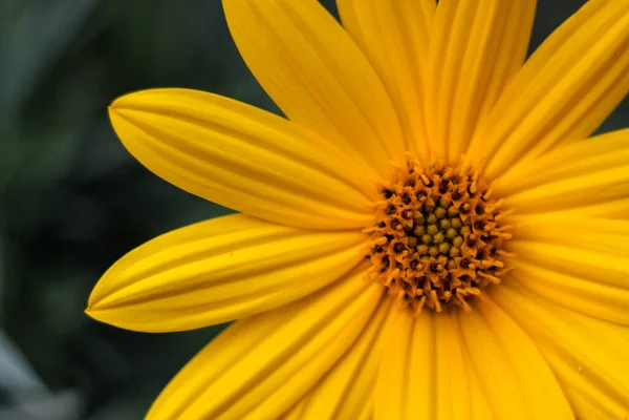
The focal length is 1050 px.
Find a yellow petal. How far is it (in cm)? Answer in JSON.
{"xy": [219, 273], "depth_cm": 11.6}
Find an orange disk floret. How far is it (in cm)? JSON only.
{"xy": [437, 237], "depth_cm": 12.4}
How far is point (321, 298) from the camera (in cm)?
12.2
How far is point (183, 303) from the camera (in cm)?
11.6
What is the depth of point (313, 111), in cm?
11.9
